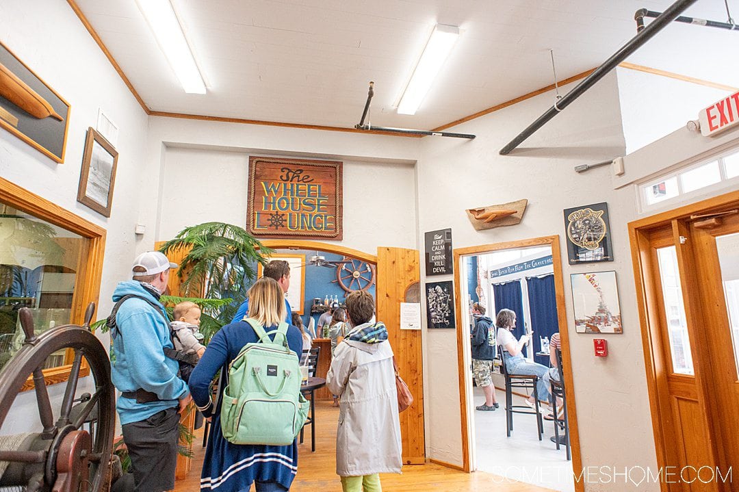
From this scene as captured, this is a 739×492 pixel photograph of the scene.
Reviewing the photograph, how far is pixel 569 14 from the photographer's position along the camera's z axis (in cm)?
321

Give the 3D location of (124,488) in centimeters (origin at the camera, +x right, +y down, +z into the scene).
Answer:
(-100, 99, 162)

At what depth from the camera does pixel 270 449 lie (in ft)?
6.23

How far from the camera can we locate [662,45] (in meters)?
3.54

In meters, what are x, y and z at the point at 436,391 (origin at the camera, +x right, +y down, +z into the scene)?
(0.74, 1.61, 4.42)

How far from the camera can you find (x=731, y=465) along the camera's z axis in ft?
8.97

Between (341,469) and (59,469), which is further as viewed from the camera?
(341,469)

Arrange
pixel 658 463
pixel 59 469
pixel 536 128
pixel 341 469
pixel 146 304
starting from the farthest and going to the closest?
pixel 536 128 > pixel 658 463 > pixel 341 469 > pixel 146 304 > pixel 59 469

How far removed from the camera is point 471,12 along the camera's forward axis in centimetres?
315

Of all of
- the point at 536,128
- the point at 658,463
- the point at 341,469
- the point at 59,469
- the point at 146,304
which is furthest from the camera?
the point at 536,128

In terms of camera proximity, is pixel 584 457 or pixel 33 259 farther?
pixel 584 457

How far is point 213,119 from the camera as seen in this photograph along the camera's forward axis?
4.69 m

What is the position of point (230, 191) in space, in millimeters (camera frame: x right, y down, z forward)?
(-1640, -648, 4727)

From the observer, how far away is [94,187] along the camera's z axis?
335 centimetres

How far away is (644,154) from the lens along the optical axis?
3.26 meters

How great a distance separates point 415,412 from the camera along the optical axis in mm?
4391

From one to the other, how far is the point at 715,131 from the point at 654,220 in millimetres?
744

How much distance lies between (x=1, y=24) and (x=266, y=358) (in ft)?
8.01

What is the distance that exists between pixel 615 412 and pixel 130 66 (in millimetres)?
5298

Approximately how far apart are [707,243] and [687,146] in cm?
73

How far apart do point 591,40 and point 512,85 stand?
2.57 feet

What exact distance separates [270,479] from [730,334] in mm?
3138

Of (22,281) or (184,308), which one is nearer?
(22,281)
